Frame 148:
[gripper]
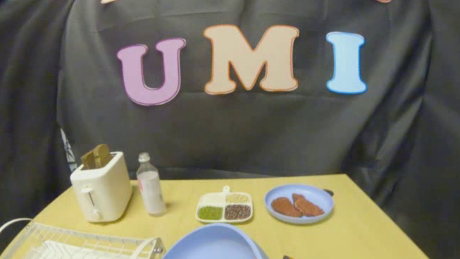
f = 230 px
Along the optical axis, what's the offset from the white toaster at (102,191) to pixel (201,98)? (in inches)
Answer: 13.5
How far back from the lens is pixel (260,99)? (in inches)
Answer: 33.9
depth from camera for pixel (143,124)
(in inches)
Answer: 36.2
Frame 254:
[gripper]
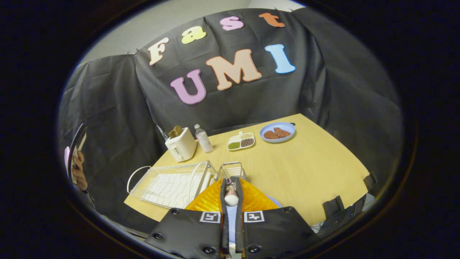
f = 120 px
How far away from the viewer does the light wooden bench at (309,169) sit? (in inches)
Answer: 13.3
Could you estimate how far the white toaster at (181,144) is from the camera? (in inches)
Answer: 24.6
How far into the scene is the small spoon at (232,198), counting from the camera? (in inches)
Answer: 3.9
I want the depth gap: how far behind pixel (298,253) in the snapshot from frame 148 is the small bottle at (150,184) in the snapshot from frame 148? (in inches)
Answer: 6.4
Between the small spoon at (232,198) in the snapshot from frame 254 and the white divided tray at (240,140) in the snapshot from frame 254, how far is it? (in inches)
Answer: 21.7
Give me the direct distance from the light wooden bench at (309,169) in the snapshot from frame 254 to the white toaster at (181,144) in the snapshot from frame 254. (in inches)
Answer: 25.0
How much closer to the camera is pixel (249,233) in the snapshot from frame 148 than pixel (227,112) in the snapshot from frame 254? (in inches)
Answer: 16.3
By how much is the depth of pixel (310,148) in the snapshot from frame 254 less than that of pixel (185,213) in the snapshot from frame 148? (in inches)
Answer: 7.2
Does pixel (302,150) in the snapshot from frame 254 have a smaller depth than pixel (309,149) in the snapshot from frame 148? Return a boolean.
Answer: True
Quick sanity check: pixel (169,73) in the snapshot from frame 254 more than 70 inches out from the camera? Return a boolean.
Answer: False
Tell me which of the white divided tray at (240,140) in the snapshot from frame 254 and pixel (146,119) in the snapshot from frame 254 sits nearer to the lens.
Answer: white divided tray at (240,140) in the snapshot from frame 254
